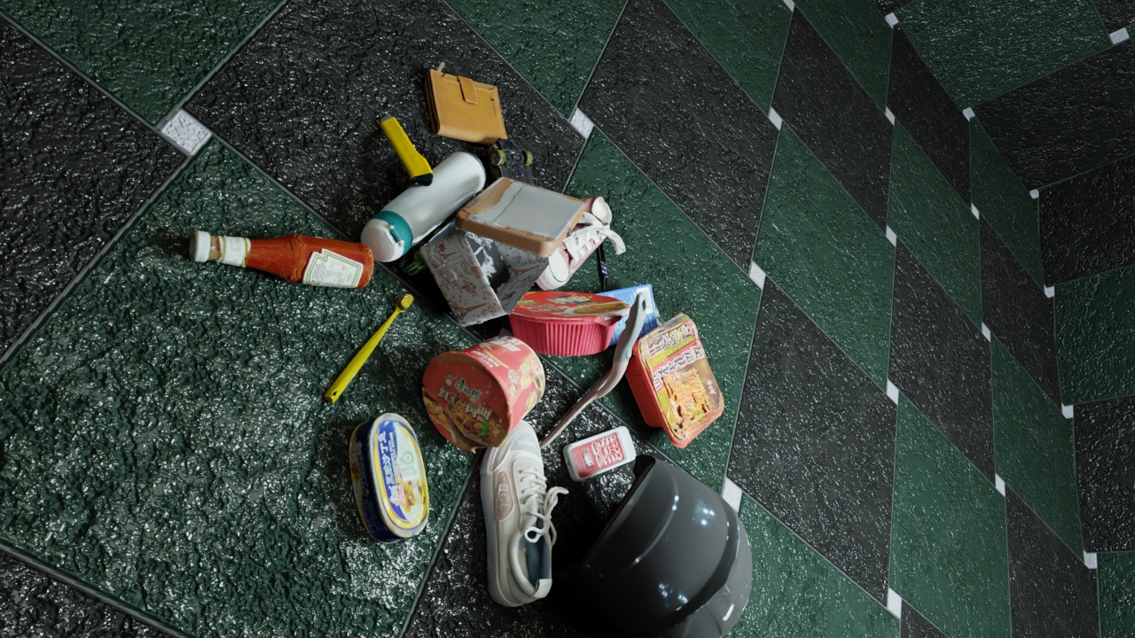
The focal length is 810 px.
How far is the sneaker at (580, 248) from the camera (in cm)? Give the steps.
Edges: (536, 283), (621, 237)
True span across the view ~ 15.2 cm
Span in pixels = sqrt((621 - 536)**2 + (283 - 237)**2) = 97 px
Distance from the camera = focal length * true span / span in pixels = 810 * 15.2 / 97 = 126.9 cm
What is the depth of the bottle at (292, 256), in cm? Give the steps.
Edges: (189, 243), (374, 269)
True span across the view ~ 22.0 cm
Span in pixels = sqrt((374 - 189)**2 + (269 - 243)**2) = 187 px
Distance from the camera = focal length * true span / span in pixels = 810 * 22.0 / 187 = 95.3 cm
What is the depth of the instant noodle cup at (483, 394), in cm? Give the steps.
Edges: (421, 389), (545, 389)
True span across the view ~ 15.9 cm
Span in pixels = 545 - 421 = 124 px
Distance from the camera = focal length * true span / span in pixels = 810 * 15.9 / 124 = 103.9 cm
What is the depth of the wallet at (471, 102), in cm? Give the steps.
Edges: (428, 106), (501, 106)
True span across the view ~ 11.2 cm
Span in pixels = 501 - 428 = 73 px
Distance from the camera = focal length * true span / span in pixels = 810 * 11.2 / 73 = 124.3 cm
